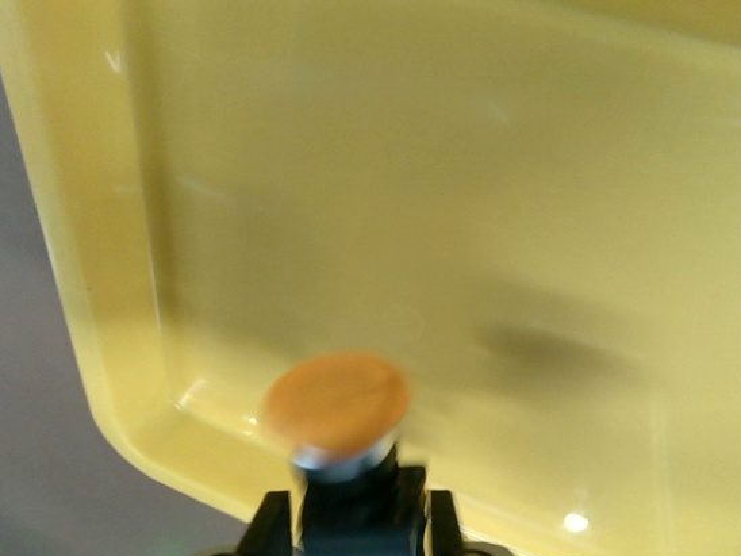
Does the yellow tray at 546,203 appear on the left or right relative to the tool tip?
right
